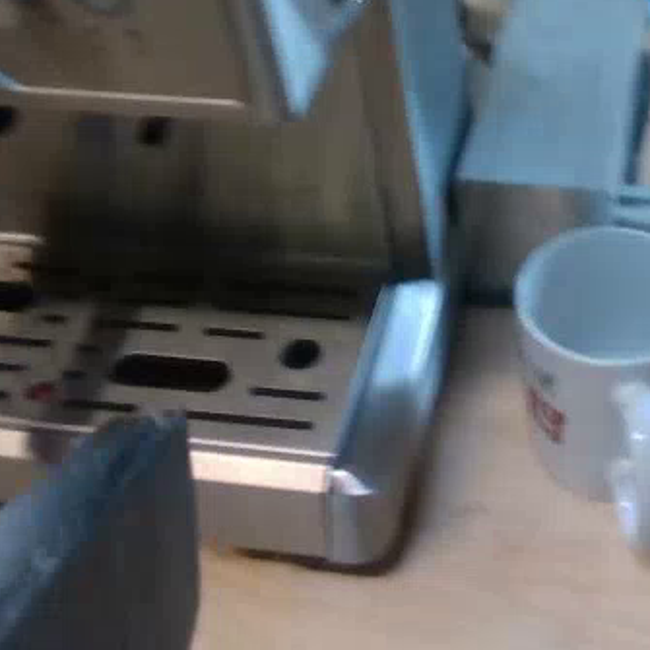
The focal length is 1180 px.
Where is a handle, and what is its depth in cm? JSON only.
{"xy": [645, 474], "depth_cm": 45.9}
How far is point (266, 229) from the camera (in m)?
0.573
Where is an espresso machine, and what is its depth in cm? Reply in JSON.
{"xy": [158, 57], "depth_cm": 36.8}
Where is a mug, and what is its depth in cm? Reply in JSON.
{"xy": [614, 301], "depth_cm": 54.6}
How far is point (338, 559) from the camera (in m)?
0.500
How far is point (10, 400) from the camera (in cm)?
52.5
